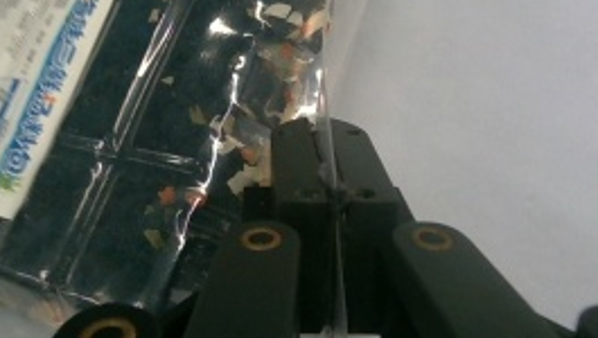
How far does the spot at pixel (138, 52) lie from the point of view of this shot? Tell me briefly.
Approximately 12.6 cm.
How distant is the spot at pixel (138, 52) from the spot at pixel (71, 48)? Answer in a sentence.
The distance is about 3.1 cm.
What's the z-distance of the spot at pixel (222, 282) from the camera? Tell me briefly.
6.2 cm from the camera.
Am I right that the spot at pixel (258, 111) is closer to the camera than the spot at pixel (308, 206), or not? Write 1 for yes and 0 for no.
0
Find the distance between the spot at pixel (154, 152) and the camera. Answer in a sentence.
The depth is 12.2 cm.
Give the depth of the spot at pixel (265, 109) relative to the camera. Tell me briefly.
Approximately 11.1 cm.
